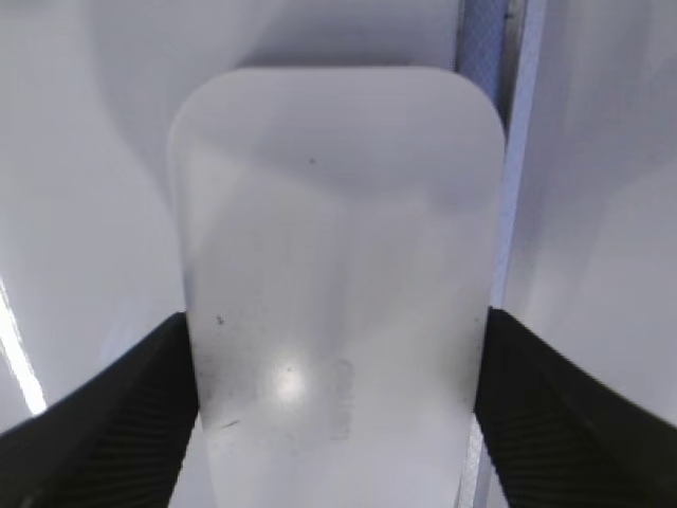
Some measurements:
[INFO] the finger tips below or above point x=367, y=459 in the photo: Above.
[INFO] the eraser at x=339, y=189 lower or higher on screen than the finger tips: Higher.
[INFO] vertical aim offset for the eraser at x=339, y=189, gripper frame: Up 4.1 cm.
